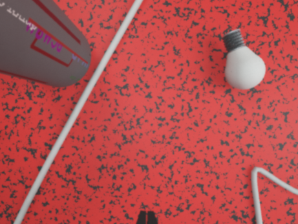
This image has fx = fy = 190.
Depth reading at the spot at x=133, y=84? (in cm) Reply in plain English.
The photo places the spot at x=133, y=84 at a depth of 16.1 cm.
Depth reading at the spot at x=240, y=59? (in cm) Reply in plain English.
The photo places the spot at x=240, y=59 at a depth of 13.7 cm.
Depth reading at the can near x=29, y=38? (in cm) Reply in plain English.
The photo places the can near x=29, y=38 at a depth of 8.2 cm.
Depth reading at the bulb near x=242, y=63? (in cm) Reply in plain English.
The photo places the bulb near x=242, y=63 at a depth of 13.5 cm.
